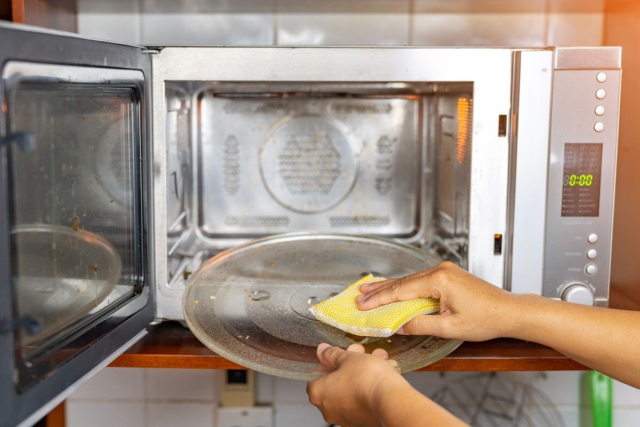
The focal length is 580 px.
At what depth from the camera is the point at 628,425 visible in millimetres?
1285

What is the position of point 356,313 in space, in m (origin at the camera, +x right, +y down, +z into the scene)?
(0.04, 0.12, 0.70)

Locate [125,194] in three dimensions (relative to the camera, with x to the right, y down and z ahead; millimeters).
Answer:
(-255, -25, 761)

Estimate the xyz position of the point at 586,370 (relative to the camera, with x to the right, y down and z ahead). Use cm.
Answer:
(36, 21, 78)

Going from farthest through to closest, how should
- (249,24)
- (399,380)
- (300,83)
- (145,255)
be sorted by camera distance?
(249,24) > (300,83) > (145,255) > (399,380)

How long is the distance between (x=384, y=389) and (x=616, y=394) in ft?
3.11

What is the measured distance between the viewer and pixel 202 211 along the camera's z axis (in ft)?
3.46

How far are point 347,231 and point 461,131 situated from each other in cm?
29

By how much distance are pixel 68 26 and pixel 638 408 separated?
4.72 feet

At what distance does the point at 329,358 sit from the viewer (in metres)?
0.64

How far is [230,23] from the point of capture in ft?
3.87

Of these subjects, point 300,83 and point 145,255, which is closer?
point 145,255

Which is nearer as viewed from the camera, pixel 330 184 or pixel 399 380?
pixel 399 380

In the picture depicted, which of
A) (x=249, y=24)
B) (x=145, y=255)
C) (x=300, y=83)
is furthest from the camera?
(x=249, y=24)

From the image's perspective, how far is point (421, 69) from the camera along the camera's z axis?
2.60 ft

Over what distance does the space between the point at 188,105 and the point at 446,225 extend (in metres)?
0.49

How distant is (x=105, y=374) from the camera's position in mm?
1291

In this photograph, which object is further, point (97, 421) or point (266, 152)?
point (97, 421)

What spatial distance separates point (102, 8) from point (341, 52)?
1.96 ft

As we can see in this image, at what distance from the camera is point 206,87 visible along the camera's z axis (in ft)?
3.35

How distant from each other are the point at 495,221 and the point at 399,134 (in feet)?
0.98

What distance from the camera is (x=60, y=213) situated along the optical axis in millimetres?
616

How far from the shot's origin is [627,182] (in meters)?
1.03
